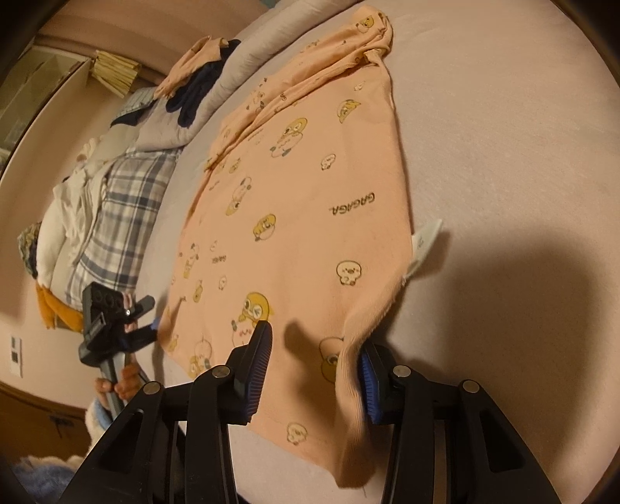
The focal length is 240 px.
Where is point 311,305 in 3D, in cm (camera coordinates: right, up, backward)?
(0.1, -1.6, -10.0)

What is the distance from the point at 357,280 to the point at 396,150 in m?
0.059

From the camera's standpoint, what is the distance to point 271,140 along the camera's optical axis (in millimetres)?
177

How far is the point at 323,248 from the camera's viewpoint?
0.105 meters

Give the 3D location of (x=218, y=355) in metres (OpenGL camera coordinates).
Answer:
(-0.059, -0.057, -0.138)

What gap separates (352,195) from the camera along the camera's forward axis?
0.101 m

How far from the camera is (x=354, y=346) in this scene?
0.263 ft

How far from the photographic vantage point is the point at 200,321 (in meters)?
0.167

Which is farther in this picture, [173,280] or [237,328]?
[173,280]

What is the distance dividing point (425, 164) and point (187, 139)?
694mm

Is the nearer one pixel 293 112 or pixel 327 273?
pixel 327 273

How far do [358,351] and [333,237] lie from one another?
0.159 feet

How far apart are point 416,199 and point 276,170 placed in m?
0.103

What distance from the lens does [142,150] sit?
1.915 ft

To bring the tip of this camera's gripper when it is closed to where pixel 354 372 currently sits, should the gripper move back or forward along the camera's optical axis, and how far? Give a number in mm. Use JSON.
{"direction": "back", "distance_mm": 51}

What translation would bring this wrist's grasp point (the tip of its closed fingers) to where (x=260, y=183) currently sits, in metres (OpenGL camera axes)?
(-0.037, 0.096, -0.035)

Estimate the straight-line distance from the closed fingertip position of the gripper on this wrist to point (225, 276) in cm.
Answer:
7.2

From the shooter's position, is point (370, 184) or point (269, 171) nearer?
point (370, 184)

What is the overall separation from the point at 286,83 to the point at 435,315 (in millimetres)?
241

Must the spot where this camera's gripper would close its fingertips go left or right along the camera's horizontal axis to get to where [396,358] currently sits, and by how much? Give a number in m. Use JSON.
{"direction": "right", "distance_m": 0.028}

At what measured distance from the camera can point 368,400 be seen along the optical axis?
2.63 inches

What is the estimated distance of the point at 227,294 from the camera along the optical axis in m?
0.148

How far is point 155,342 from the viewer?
0.262m

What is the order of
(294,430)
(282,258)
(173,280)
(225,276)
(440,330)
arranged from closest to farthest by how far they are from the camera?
1. (440,330)
2. (294,430)
3. (282,258)
4. (225,276)
5. (173,280)

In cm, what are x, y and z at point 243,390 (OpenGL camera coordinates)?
(-2.1, -3.9, -6.6)

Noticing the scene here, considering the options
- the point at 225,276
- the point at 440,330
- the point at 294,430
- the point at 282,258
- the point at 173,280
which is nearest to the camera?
the point at 440,330

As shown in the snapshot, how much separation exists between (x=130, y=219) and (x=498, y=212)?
28.80 inches
